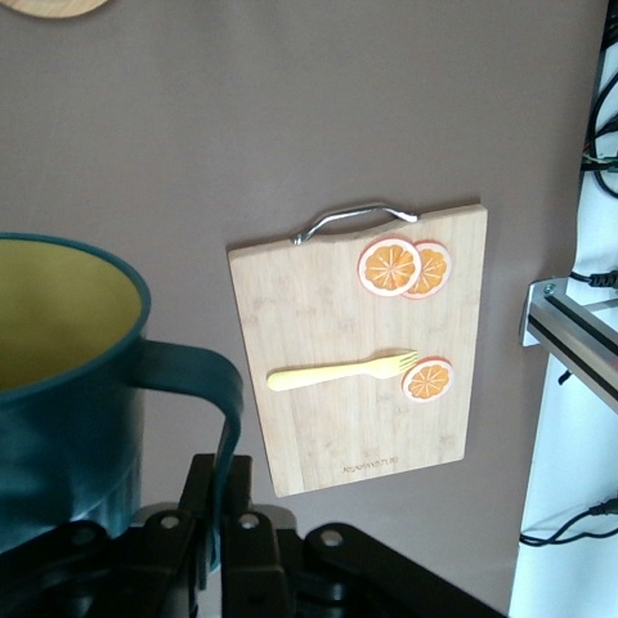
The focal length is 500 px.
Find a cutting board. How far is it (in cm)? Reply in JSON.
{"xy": [346, 430], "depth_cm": 56.8}
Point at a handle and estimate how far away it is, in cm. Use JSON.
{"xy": [292, 379], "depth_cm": 51.2}
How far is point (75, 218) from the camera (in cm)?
42.4
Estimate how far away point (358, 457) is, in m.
0.594
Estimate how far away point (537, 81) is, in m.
0.411
